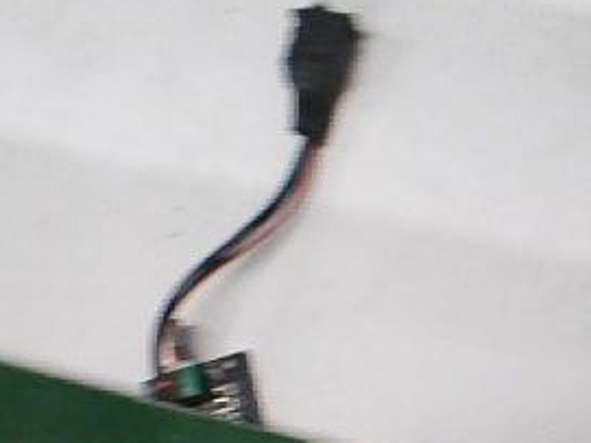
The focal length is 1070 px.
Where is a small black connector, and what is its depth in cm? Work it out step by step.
Position in the image: (323, 46)
Edges: (298, 132), (331, 12)
Size in the image = sqrt((331 - 298)**2 + (132 - 12)**2) = 124 px
Real size ~ 3.6 cm
Distance = focal length * real size / size in the image = 1070 * 3.6 / 124 = 31.1 cm
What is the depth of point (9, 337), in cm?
33.5
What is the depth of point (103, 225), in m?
0.338
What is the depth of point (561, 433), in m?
0.299
